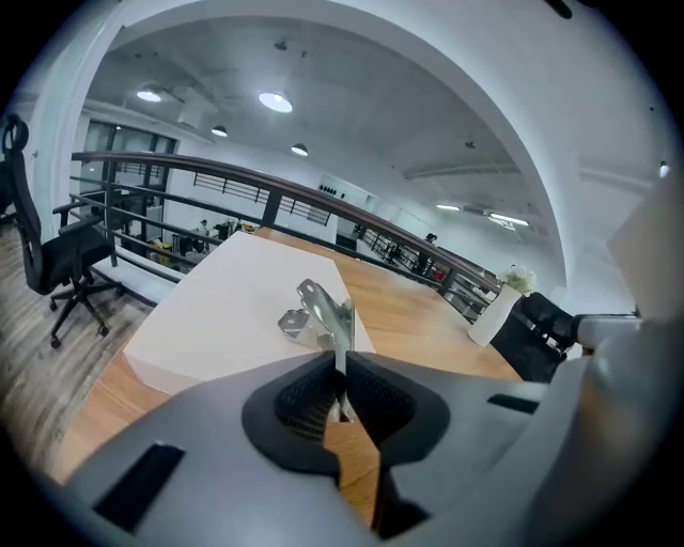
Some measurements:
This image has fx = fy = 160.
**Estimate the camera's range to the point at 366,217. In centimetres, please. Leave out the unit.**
81.5

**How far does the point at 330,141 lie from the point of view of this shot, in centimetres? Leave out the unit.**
479.8

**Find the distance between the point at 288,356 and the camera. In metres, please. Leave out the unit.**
0.142

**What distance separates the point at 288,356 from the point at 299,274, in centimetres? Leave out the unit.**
17.0

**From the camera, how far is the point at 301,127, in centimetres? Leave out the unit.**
431.0

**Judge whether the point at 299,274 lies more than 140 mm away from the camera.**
Yes

